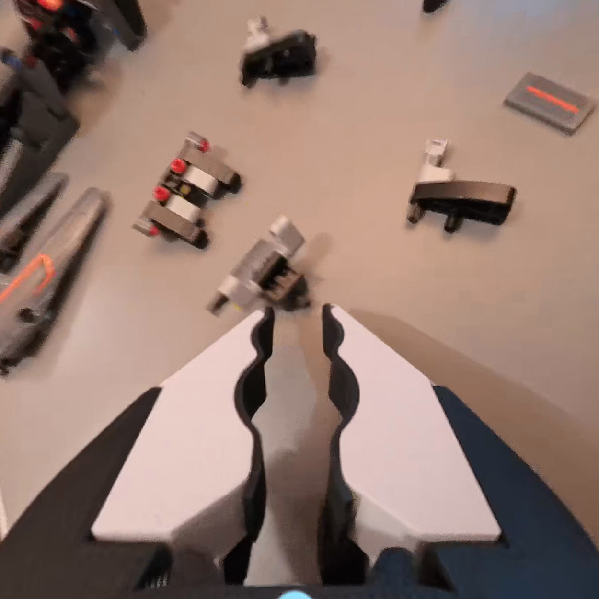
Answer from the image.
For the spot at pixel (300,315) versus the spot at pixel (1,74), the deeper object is the spot at pixel (1,74).
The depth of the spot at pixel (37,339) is 0.20 metres.
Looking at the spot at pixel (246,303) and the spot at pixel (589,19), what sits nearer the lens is the spot at pixel (246,303).
